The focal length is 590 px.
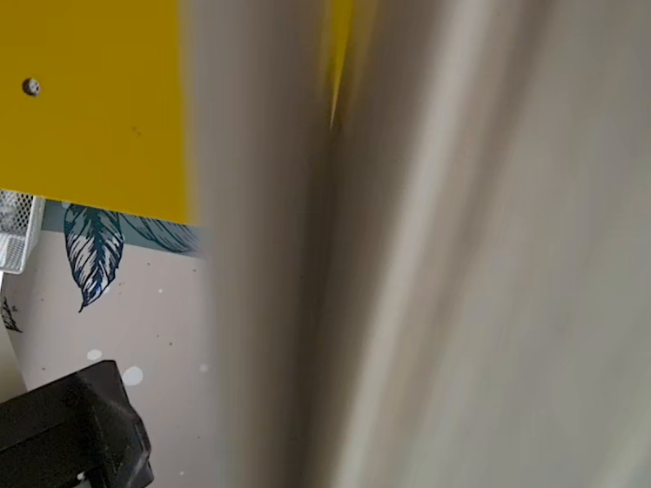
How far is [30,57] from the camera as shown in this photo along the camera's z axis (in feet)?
0.66

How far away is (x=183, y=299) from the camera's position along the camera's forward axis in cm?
69.6

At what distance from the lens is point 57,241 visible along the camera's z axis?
0.64m

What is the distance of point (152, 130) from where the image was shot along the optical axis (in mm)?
217

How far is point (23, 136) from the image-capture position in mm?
207

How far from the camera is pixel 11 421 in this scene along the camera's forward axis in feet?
0.98

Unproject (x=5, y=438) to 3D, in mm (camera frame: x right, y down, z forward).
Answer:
(-158, 89, 296)

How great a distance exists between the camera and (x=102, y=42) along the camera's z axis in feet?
0.67

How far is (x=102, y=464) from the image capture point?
0.31 metres

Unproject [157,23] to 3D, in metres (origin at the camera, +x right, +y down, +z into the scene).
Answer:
(-0.061, -0.075, 0.207)

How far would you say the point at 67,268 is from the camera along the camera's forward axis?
65.3cm
